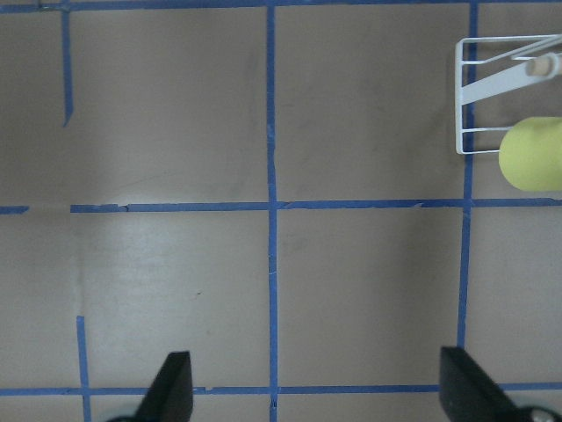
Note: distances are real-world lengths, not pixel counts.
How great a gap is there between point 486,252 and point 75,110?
0.530 m

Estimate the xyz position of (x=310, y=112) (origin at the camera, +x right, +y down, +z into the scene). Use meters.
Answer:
(0.033, -0.119, 0.490)

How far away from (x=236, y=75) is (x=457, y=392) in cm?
43.2

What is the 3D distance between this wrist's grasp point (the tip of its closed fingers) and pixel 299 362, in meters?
0.388

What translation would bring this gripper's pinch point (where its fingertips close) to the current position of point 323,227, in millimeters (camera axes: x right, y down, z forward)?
(39, -38, 344)

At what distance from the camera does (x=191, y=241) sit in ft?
1.668

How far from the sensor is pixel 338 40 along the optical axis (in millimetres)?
480

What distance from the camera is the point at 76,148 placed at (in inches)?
19.59

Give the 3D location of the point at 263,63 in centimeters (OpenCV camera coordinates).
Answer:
(-2.2, -17.5, 48.4)

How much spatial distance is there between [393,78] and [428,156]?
10.1cm

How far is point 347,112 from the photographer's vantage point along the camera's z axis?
489 millimetres

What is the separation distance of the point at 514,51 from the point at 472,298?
0.299 meters

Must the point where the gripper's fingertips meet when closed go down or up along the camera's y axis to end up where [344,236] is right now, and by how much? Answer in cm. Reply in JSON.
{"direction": "up", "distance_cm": 2.6}

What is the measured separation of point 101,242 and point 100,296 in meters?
0.070

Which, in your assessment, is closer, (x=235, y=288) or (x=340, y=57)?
(x=340, y=57)

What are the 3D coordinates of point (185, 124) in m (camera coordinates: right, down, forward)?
(-0.117, -0.105, 0.493)

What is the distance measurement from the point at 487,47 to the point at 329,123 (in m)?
0.204

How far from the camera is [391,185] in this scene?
498mm

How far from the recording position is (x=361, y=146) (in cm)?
49.3

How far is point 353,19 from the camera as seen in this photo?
0.478m

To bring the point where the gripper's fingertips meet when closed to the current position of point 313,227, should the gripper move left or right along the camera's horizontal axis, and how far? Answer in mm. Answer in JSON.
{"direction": "right", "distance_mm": 26}

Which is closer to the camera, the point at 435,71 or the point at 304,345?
the point at 435,71

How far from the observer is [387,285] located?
511mm

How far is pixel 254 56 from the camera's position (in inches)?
19.04
